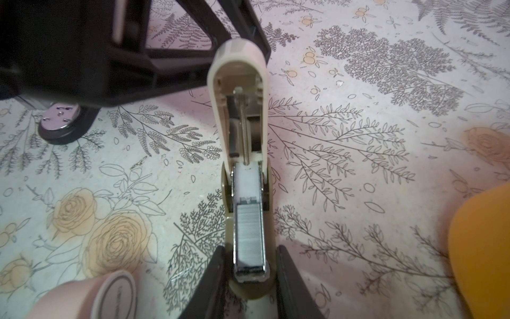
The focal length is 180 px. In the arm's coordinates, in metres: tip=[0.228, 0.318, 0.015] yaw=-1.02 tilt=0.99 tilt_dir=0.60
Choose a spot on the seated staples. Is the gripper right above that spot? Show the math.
Seated staples: pixel (250, 231)
Spot straight below the gripper: (249, 256)
Offset right in the picture ≈ 0.000 m
Offset up in the picture ≈ 0.010 m
Picture right, in the arm's axes = (cos(yaw), sin(yaw)) = (cos(-1.02), sin(-1.02)) = (0.523, -0.852)
Picture up, in the arm's axes = (-sin(yaw), cos(yaw)) = (0.852, 0.523)
Move = offset right × picture right + offset up × picture up = 0.000 × (0.523, -0.852) + 0.010 × (0.852, 0.523) = (0.009, 0.005) m
Goal = tip + move = (0.228, 0.318) + (0.009, 0.005) = (0.237, 0.323) m
Distance to move = √(0.009² + 0.005²) = 0.010 m
Lined up (within 0.02 m)? 0.010 < 0.02, so yes
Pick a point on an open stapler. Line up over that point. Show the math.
Open stapler: pixel (242, 165)
Spot straight below the gripper: (249, 256)
Offset right in the picture ≈ -0.004 m
Offset up in the picture ≈ 0.042 m
Picture right, in the arm's axes = (cos(yaw), sin(yaw)) = (cos(-1.02), sin(-1.02)) = (0.523, -0.852)
Picture up, in the arm's axes = (-sin(yaw), cos(yaw)) = (0.852, 0.523)
Move = offset right × picture right + offset up × picture up = -0.004 × (0.523, -0.852) + 0.042 × (0.852, 0.523) = (0.034, 0.025) m
Goal = tip + move = (0.228, 0.318) + (0.034, 0.025) = (0.262, 0.343) m
Distance to move = √(0.034² + 0.025²) = 0.042 m
Lined up before the move (within 0.02 m)? 0.042 ≥ 0.02, so no
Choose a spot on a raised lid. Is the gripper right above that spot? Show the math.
Raised lid: pixel (238, 64)
Spot straight below the gripper: (249, 256)
Offset right in the picture ≈ 0.000 m
Offset up in the picture ≈ 0.061 m
Picture right, in the arm's axes = (cos(yaw), sin(yaw)) = (cos(-1.02), sin(-1.02)) = (0.523, -0.852)
Picture up, in the arm's axes = (-sin(yaw), cos(yaw)) = (0.852, 0.523)
Move = offset right × picture right + offset up × picture up = 0.000 × (0.523, -0.852) + 0.061 × (0.852, 0.523) = (0.052, 0.032) m
Goal = tip + move = (0.228, 0.318) + (0.052, 0.032) = (0.280, 0.350) m
Distance to move = √(0.052² + 0.032²) = 0.061 m
Lined up (within 0.02 m)? 0.061 ≥ 0.02, so no
